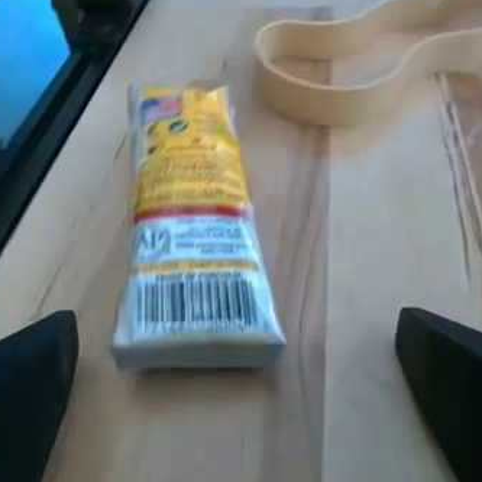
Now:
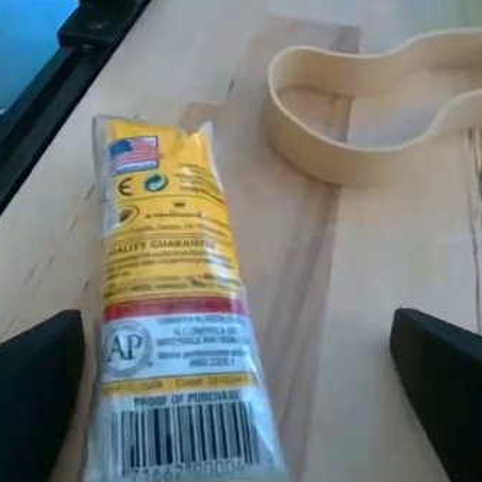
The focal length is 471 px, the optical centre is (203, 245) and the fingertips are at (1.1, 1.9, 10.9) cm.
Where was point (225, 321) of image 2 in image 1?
[232, 223]
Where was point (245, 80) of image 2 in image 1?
[236, 58]
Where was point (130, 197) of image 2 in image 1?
[157, 137]
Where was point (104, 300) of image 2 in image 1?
[135, 213]
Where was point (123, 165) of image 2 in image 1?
[152, 115]
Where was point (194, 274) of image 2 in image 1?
[207, 189]
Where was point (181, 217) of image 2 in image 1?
[198, 149]
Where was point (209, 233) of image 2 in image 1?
[221, 160]
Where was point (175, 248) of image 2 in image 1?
[193, 170]
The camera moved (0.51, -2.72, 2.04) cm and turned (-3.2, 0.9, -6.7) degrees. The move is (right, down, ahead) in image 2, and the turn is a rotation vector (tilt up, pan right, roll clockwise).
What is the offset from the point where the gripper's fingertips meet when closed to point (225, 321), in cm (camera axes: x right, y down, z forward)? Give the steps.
Match in image 1: (232, 223)
Lens distortion: small
With the camera's turn undone = (232, 223) rotated by (3.2, -0.9, 6.7) degrees = (229, 200)
Parallax in y = 200 - 321 = -121 px
Pixels from centre = 200 - 245 = -45 px
Depth = (focal length * move down - pixels from centre * move ahead) / parallax = (471 * (-2.72) - (-45) * 2.04) / (-121) = (-1281.12 - (-91.8)) / (-121) = -1189.32 / (-121) = 9.8 cm
Right of the camera = (x - centre x) * depth / focal length = (225 - 203) * 9.8 / 471 = 0.5 cm
Down from the camera = (y - centre y) * depth / focal length = (321 - 245) * 9.8 / 471 = 1.6 cm
From the fingertips = (right, down, depth) - fingertips = (0.5, 1.6, 9.8) - (1.1, 1.9, 10.9) = (-0.6, -0.3, -1.1) cm
Is that point where the fingertips would close? yes
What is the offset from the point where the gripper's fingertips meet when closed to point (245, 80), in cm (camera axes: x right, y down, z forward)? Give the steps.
Match in image 1: (236, 58)
Lens distortion: small
With the camera's turn undone = (236, 58) rotated by (3.2, -0.9, 6.7) degrees = (253, 32)
Parallax in y = 32 - 80 = -48 px
Pixels from centre = 32 - 245 = -213 px
Depth = (focal length * move down - pixels from centre * move ahead) / parallax = (471 * (-2.72) - (-213) * 2.04) / (-48) = (-1281.12 - (-434.52)) / (-48) = -846.6 / (-48) = 17.6 cm
Right of the camera = (x - centre x) * depth / focal length = (245 - 203) * 17.6 / 471 = 1.6 cm
Down from the camera = (y - centre y) * depth / focal length = (80 - 245) * 17.6 / 471 = -6.2 cm
From the fingertips = (right, down, depth) - fingertips = (1.6, -6.2, 17.6) - (1.1, 1.9, 10.9) = (0.5, -8.1, 6.7) cm
Is that point where the fingertips would close? no
